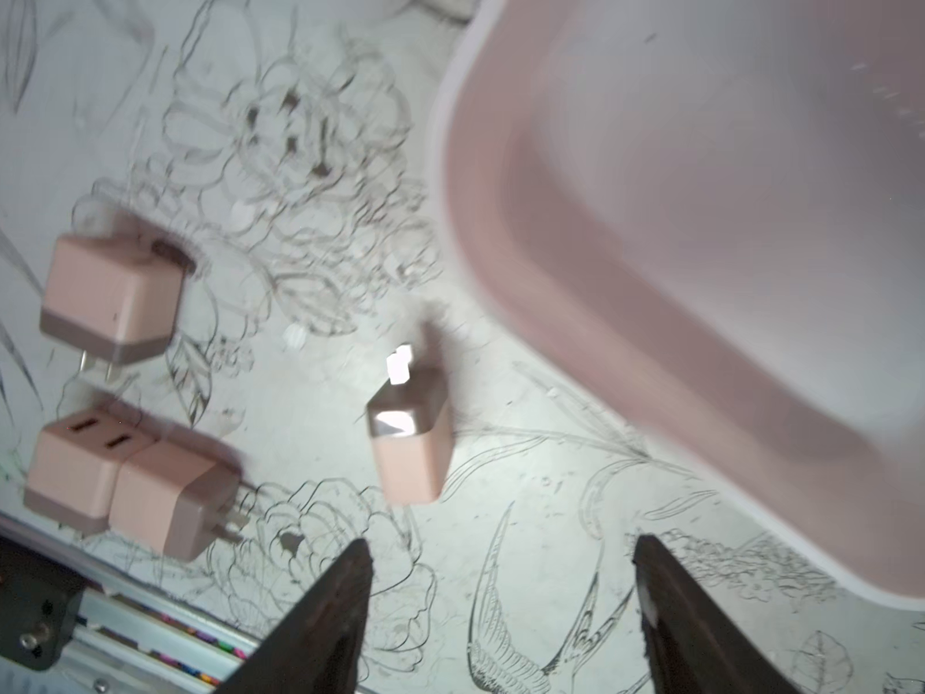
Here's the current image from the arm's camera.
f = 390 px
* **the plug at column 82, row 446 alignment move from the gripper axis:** Left 20.6 centimeters, down 4.0 centimeters.
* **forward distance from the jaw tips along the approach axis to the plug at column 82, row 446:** 8.3 centimeters.
